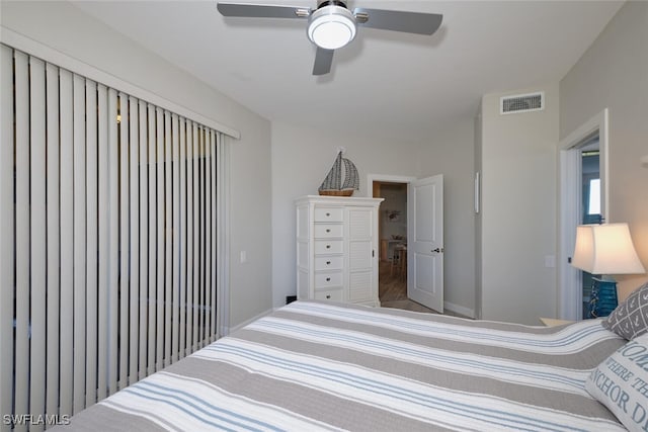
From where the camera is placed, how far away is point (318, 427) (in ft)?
2.49

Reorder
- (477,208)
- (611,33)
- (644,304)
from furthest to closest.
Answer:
(477,208) > (611,33) > (644,304)

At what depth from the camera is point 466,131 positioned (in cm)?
367

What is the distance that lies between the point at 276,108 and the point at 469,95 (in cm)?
207

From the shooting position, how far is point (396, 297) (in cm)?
461

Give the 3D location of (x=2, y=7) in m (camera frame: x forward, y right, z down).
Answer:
(1.39, -1.58, -1.03)

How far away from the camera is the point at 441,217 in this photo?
379 centimetres

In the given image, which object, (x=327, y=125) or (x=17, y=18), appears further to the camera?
(x=327, y=125)

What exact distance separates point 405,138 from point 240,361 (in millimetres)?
4075

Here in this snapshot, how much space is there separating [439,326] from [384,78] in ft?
6.91

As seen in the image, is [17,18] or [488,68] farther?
[488,68]

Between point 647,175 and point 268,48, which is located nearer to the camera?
point 647,175

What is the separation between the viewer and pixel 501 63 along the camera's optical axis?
229cm

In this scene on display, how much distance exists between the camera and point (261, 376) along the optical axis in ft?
3.30

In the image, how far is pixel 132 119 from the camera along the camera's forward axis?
2.01 m

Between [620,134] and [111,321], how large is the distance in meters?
3.43

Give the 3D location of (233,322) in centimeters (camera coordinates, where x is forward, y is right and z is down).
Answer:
(304, -98, 115)

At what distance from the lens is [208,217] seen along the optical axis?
2770 mm

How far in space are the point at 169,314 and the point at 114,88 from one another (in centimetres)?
171

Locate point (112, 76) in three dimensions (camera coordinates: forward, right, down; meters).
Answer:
(1.84, -1.38, -0.91)

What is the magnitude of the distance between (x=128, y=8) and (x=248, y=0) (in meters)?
0.73

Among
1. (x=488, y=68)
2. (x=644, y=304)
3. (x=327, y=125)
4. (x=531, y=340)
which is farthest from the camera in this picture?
(x=327, y=125)

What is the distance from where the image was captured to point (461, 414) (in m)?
0.80
